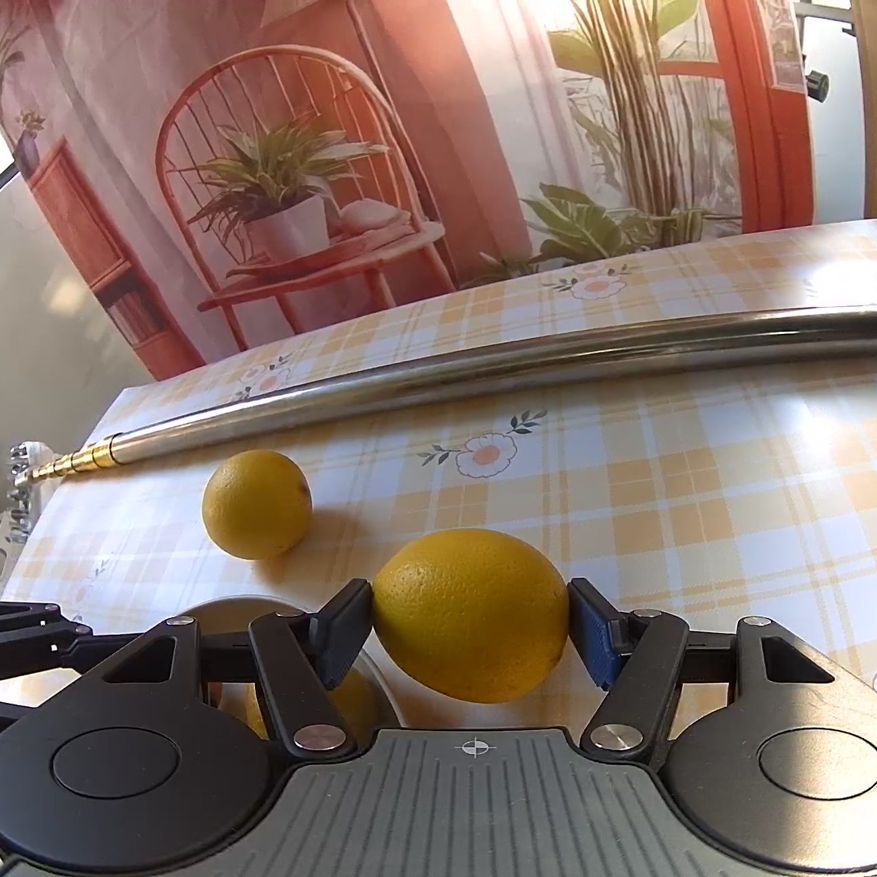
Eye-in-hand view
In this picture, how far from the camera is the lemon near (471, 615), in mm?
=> 115 millimeters.
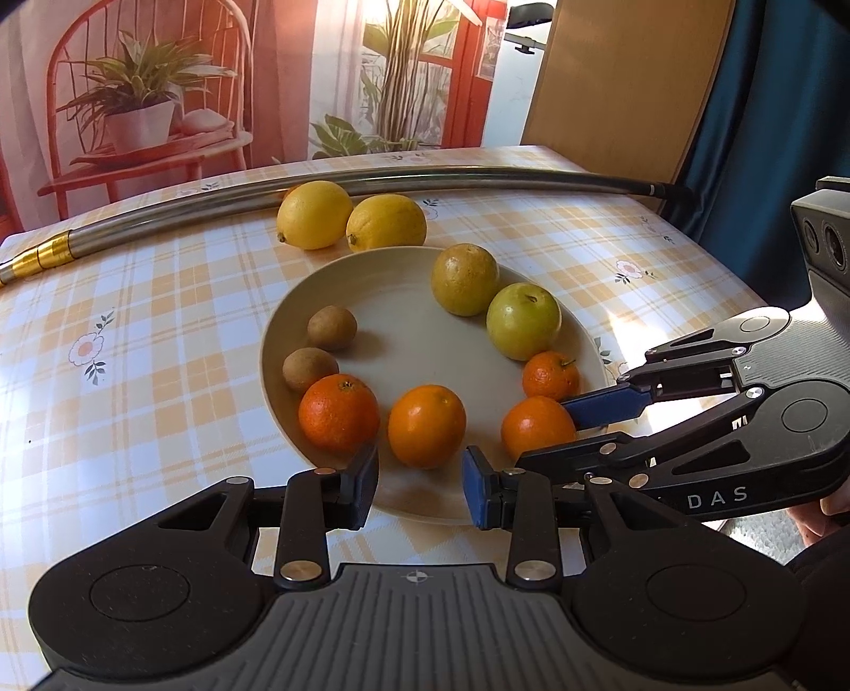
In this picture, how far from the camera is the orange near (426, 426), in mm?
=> 165 millimeters.
